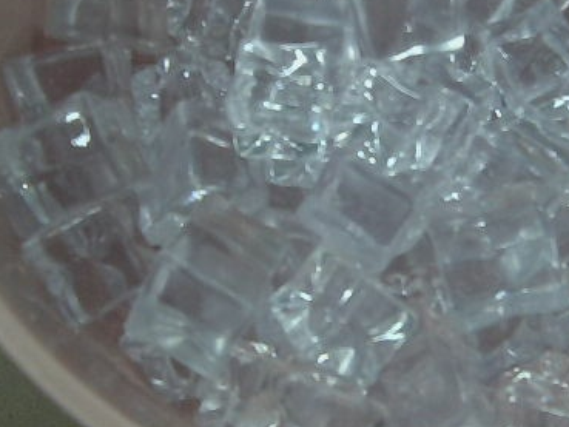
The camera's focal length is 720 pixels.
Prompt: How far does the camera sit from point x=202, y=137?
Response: 0.156 m

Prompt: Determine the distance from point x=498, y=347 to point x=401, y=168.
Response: 0.043 m

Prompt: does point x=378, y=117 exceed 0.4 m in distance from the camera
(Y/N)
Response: N

